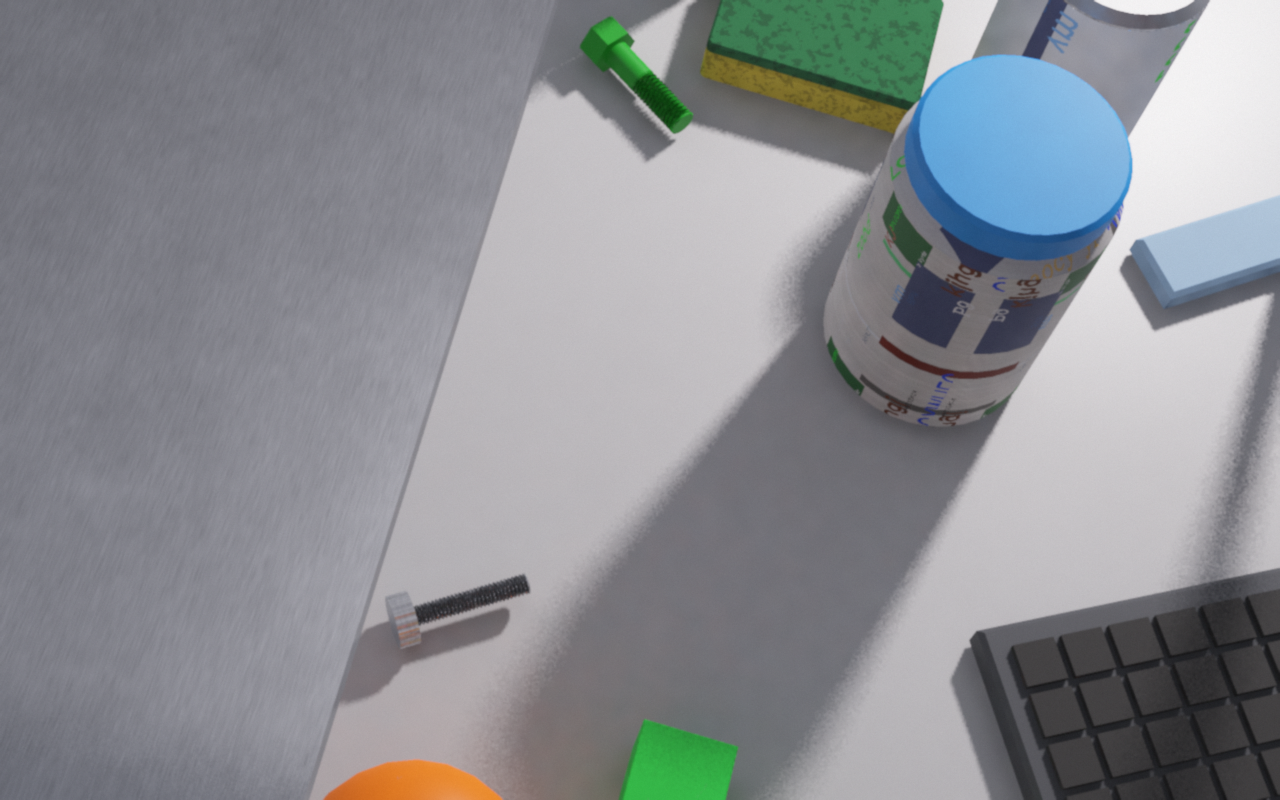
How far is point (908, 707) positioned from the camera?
70.3 cm

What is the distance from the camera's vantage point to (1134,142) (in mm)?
835

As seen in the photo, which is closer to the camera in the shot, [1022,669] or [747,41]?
[1022,669]

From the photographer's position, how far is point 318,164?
4.987ft

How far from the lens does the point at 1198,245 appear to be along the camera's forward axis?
2.621 feet

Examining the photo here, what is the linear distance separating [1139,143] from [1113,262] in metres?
0.064

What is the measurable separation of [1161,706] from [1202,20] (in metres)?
0.336

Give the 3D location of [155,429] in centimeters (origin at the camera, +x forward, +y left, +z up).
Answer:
(140.0, 34.9, -2.1)

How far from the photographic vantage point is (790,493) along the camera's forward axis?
737mm

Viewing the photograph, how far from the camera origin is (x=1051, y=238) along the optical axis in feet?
2.099

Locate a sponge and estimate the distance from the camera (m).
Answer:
[827, 54], 0.805 m

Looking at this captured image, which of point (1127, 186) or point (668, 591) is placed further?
point (668, 591)

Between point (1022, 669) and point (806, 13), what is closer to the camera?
point (1022, 669)

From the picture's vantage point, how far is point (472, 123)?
155.6 cm

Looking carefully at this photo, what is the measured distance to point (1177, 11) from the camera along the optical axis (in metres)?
0.727

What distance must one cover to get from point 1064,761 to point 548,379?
0.237 metres

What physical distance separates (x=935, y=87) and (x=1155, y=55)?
0.129 m

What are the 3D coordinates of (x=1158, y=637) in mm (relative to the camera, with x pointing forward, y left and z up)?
(713, -190, -87)
